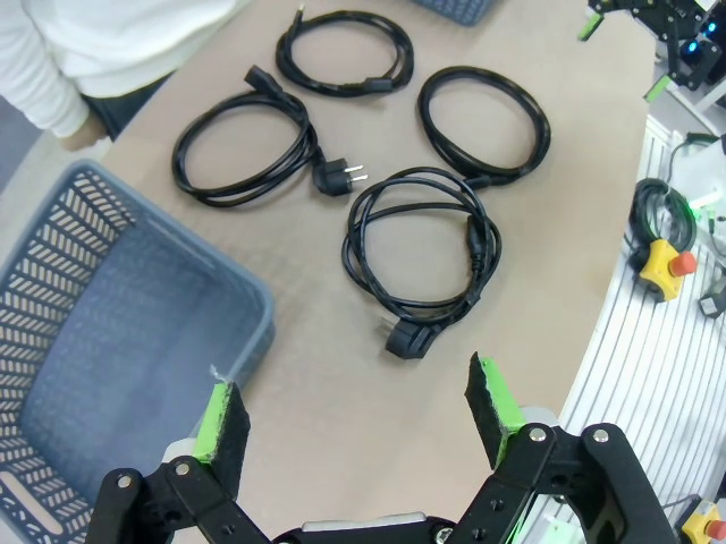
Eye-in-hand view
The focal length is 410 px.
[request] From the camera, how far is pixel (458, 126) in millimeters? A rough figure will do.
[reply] 461 millimetres
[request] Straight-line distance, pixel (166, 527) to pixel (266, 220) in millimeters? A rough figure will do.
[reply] 351 millimetres
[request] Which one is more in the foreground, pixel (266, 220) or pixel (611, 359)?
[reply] pixel (266, 220)
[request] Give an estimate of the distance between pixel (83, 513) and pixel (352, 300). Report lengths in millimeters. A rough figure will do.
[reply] 360 millimetres
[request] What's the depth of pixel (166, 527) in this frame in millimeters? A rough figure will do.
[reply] 86 millimetres
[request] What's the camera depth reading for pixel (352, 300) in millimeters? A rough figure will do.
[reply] 401 millimetres
